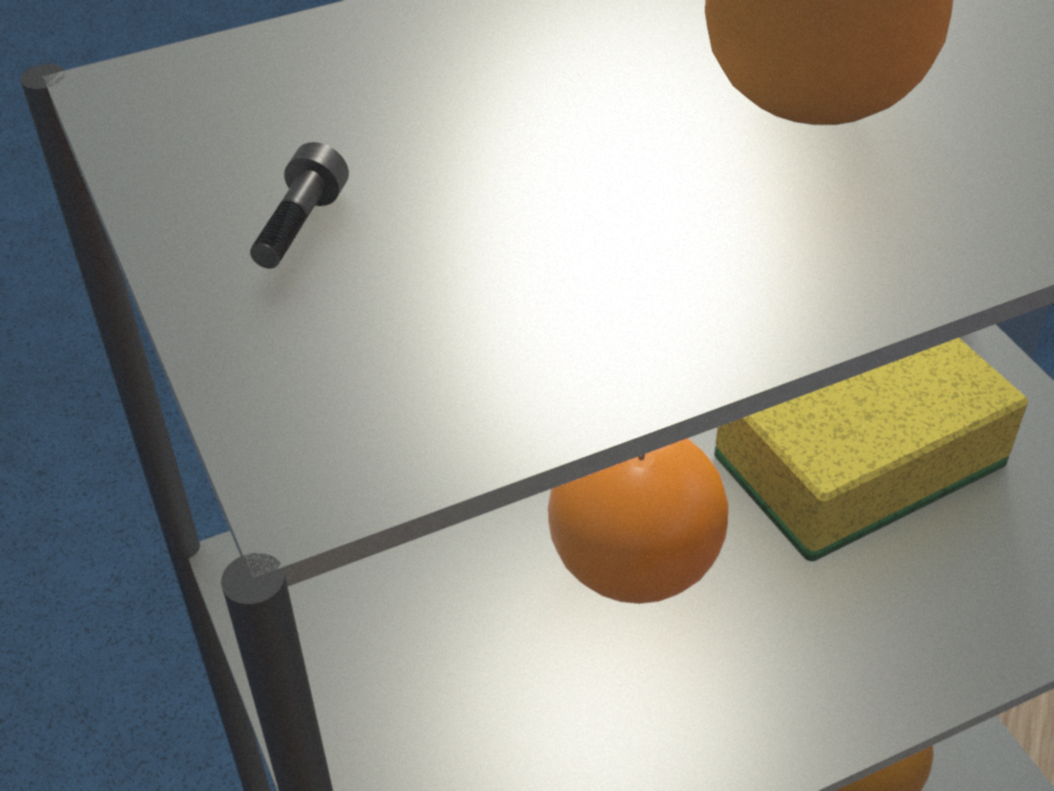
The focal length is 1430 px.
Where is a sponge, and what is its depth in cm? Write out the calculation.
Pixel: (874, 446)
Opposite edges: (753, 500), (1002, 376)
Span in pixels = sqrt((1002 - 753)^2 + (500 - 376)^2) = 278 px
True span ≈ 11.3 cm
Depth = focal length * true span / span in pixels = 1430 * 11.3 / 278 = 58.1 cm
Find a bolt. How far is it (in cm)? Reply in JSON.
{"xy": [307, 190], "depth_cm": 36.1}
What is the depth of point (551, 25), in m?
0.434
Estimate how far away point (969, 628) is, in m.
0.545
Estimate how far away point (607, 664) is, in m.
0.536
